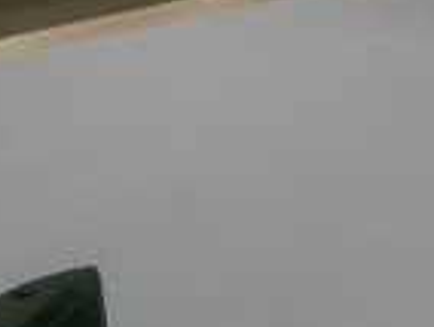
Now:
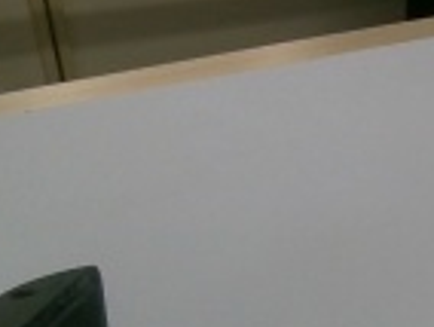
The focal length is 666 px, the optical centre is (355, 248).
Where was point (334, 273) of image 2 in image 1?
[248, 232]
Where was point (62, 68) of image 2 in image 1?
out of view
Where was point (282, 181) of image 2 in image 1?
[196, 141]
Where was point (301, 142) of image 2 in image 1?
[216, 98]
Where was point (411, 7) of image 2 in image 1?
out of view
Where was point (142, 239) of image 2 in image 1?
[45, 210]
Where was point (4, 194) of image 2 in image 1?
out of view
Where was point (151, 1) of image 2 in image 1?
out of view
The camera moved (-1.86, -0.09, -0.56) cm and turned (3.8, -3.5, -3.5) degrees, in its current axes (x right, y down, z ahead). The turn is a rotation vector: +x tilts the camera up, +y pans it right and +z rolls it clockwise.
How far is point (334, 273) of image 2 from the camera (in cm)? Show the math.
In image 1: (248, 232)
Lens distortion: small
Corrected for the turn = (248, 232) rotated by (-3.8, 3.5, 3.5) degrees = (289, 271)
Parallax in x = 289 - 334 = -45 px
Pixels from centre = 289 - 355 = -66 px
Depth = (focal length * move right - pixels from centre * move ahead) / parallax = (666 * (-1.86) - (-66) * (-0.56)) / (-45) = (-1238.76 - 36.96) / (-45) = -1275.72 / (-45) = 28.3 cm
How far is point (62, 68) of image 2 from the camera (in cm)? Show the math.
In image 1: out of view, so can't triangulate
Depth ~ 144.2 cm
